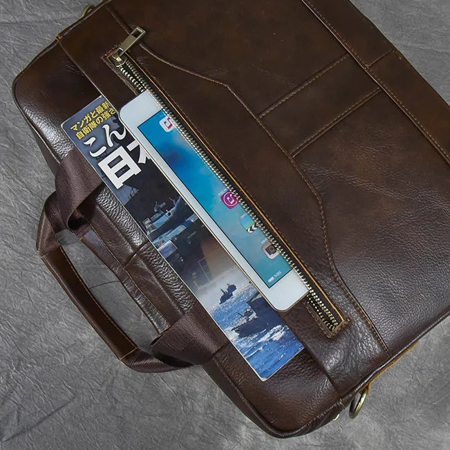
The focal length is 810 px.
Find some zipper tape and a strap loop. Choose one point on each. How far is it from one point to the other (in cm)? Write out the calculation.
Zipper tape: pixel (198, 147), depth ≈ 57.2 cm
Strap loop: pixel (51, 252), depth ≈ 67.3 cm
Gap in the image plane ≈ 15.6 cm
Depth gap = 67.3 - 57.2 = 10.1 cm
Distance = sqrt(gap in the image plane^2 + depth gap^2) = sqrt(15.6^2 + 10.1^2) = 18.6 cm
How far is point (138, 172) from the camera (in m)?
0.588
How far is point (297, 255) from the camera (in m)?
0.560
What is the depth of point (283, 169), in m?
0.569
